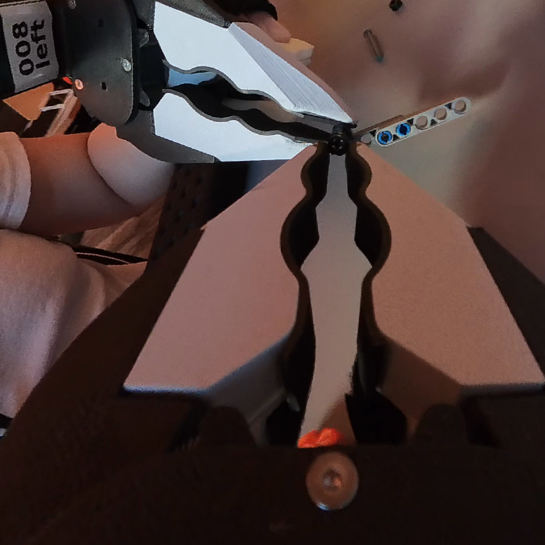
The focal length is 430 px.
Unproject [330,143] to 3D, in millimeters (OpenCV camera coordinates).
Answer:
(21, -47, 146)

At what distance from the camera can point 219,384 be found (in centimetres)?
7.2

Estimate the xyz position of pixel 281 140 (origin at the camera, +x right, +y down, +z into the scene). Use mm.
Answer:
(4, -56, 173)

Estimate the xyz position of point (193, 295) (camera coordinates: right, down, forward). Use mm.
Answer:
(-14, 3, 85)

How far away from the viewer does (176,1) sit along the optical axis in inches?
6.70

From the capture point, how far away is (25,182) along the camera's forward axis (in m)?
0.408

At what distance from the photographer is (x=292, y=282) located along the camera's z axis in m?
0.084

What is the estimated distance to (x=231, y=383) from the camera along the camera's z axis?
0.072m

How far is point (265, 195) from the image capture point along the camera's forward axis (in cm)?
10.7

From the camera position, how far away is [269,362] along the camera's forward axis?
74 mm

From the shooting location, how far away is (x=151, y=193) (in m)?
0.464

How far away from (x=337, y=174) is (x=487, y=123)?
0.087 meters

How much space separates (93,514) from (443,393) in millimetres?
46

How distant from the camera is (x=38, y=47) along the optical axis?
0.208m
